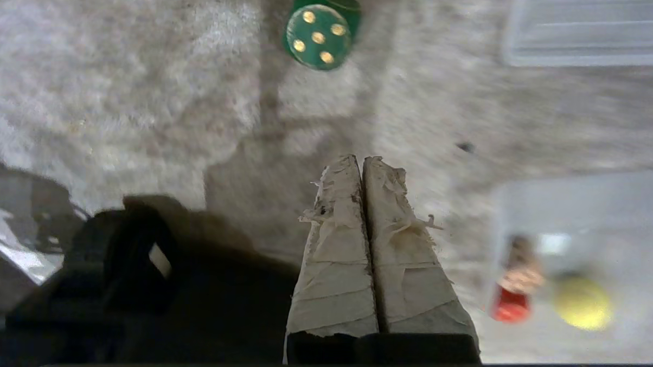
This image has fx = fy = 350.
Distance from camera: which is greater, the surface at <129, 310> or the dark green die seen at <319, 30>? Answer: I think the surface at <129, 310>.
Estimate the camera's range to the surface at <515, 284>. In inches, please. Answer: Estimated at 17 inches.
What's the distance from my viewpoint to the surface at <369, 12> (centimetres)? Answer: It's 29 centimetres away.
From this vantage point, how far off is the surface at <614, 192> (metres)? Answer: Looks like 0.38 metres.
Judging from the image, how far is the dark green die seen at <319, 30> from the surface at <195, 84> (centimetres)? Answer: Somewhere around 16 centimetres.
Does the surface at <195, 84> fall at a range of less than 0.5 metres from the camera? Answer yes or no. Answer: Yes
